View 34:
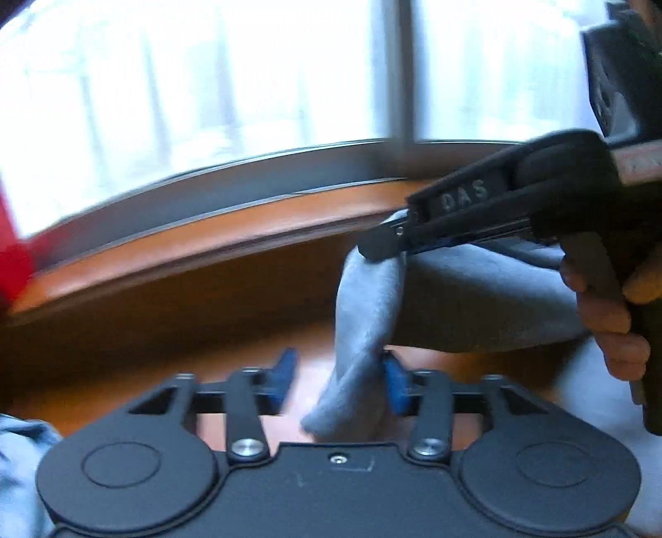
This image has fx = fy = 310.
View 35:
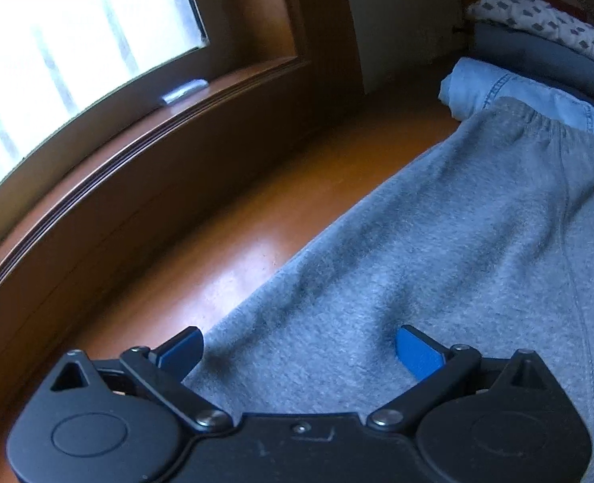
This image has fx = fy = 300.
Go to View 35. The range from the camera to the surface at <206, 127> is 10.2 inches.
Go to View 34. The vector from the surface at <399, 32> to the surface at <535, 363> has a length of 16.3 inches.
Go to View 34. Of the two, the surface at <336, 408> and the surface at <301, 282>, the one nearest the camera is the surface at <336, 408>.
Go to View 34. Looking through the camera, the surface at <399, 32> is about 11.6 inches away.
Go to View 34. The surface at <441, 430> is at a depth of 2.5 inches.
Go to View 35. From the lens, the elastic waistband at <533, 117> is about 8.8 inches away.
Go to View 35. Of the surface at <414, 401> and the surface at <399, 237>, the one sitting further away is the surface at <399, 237>.
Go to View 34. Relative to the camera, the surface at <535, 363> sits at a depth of 9.4 inches.
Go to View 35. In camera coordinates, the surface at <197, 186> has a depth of 10.9 inches.
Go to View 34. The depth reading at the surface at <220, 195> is 14.3 inches.
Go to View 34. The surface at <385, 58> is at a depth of 13.0 inches.
